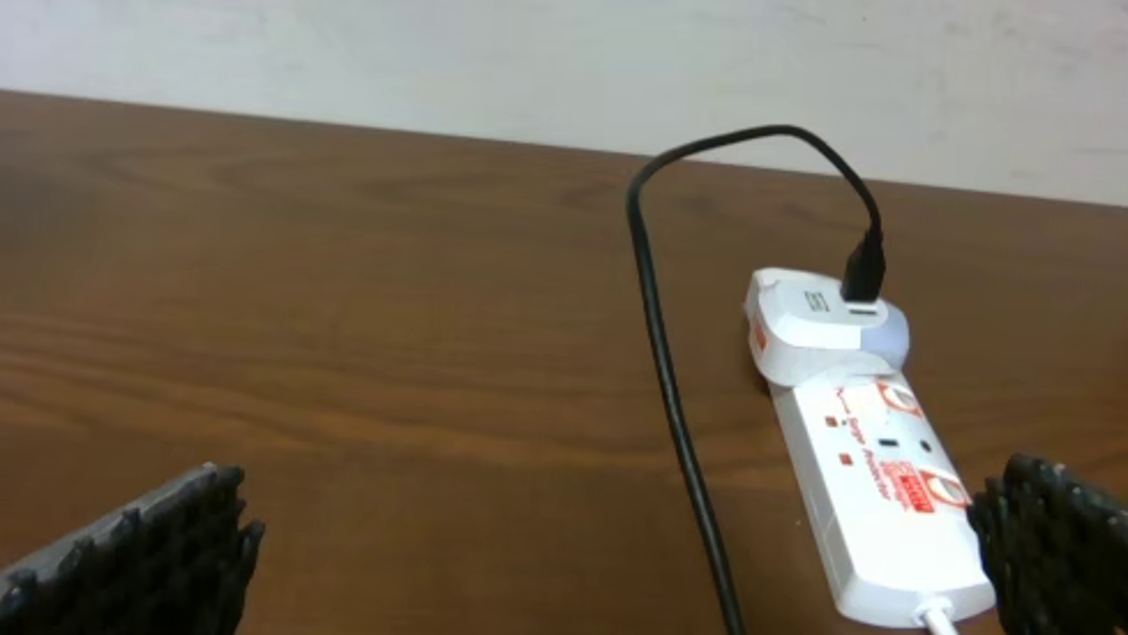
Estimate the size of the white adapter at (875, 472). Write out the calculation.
Real size ≈ 15.8 cm
Opposite edges: (810, 276), (926, 624)
Apparent size = √((926 - 810)² + (624 - 276)²) = 367 px
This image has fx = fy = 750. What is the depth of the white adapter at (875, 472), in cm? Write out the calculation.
Distance = focal length × real size / apparent size = 750 × 15.8 / 367 = 32.3 cm
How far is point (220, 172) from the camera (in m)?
0.524
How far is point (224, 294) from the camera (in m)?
0.402
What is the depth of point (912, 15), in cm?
57.3
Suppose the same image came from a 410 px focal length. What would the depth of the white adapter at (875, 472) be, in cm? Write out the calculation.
Distance = focal length × real size / apparent size = 410 × 15.8 / 367 = 17.7 cm
